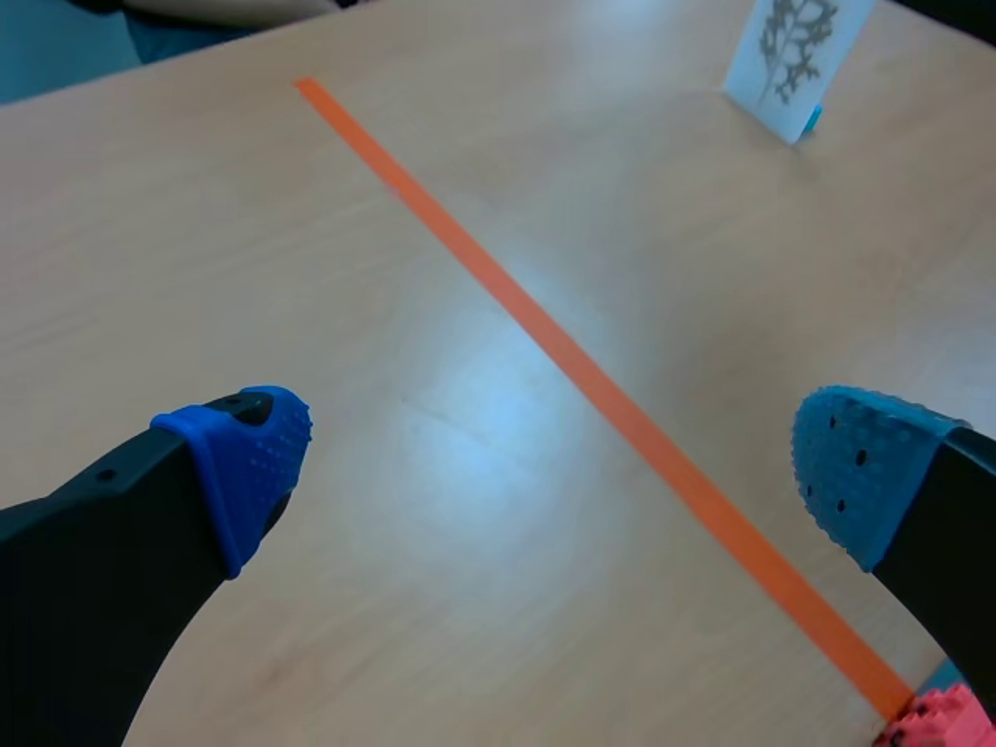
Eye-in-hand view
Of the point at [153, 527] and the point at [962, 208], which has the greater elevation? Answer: It's the point at [153, 527].
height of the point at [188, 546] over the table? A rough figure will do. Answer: It's 0.21 meters up.
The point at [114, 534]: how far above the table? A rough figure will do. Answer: It's 0.22 meters up.
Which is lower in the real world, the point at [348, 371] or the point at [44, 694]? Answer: It's the point at [348, 371].
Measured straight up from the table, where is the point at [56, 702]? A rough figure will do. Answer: Its height is 0.22 meters.
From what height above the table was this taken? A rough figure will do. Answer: It's 0.29 meters up.
